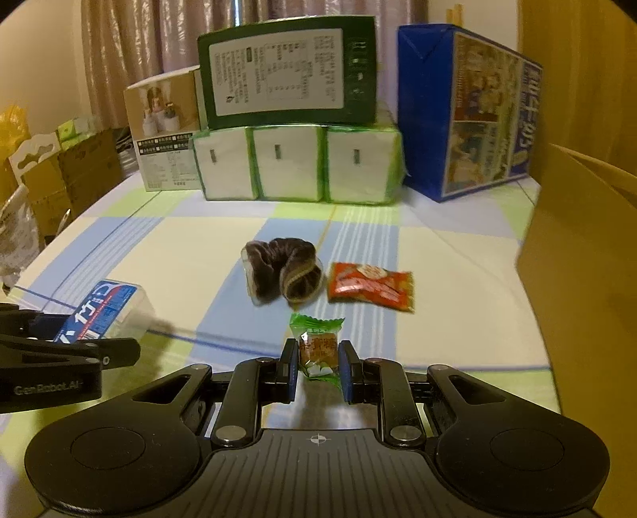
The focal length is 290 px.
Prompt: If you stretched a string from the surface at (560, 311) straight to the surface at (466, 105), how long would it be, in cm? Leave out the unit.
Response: 25.7

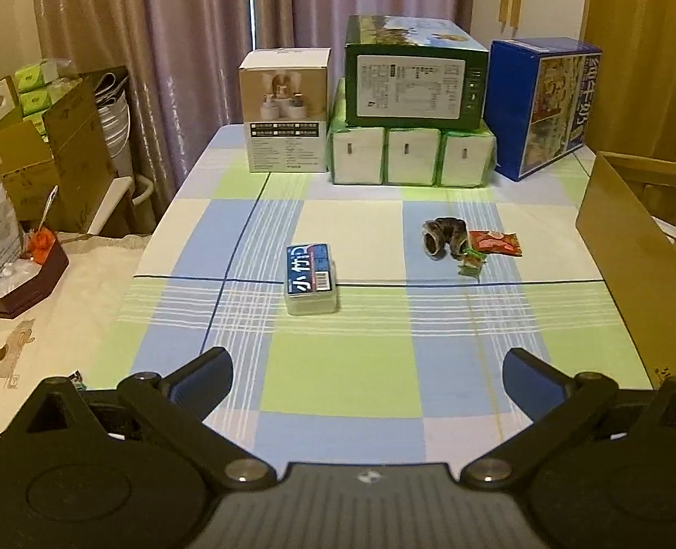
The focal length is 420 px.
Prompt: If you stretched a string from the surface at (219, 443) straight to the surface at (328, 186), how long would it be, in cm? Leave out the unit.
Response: 59.4

